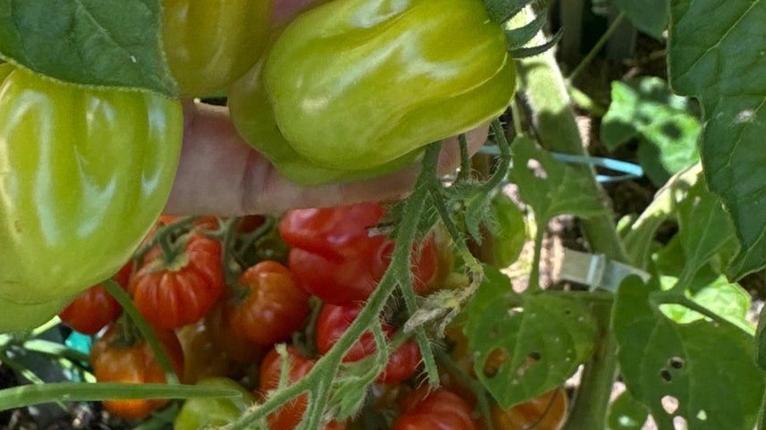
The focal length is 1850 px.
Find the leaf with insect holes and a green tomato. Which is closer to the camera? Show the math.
Leaf with insect holes: at (525, 338), depth ≈ 58.4 cm
Green tomato: at (56, 180), depth ≈ 30.7 cm
Depths: 30.7 < 58.4
Closer: green tomato
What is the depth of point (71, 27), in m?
0.270
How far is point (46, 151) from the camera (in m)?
0.307
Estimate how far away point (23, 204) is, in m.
0.307
